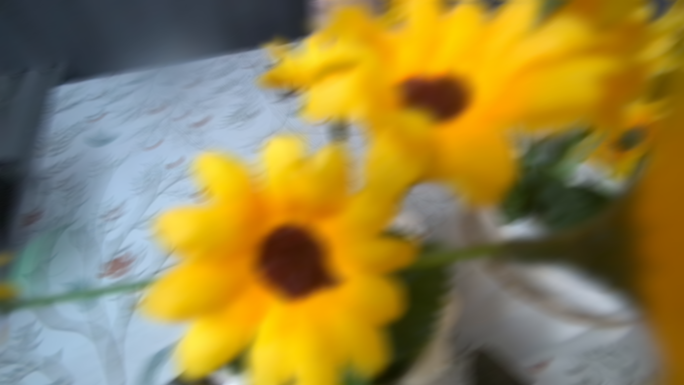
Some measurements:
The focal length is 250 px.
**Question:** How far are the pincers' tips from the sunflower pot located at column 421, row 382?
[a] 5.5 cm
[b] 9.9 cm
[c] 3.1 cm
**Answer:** [c] 3.1 cm

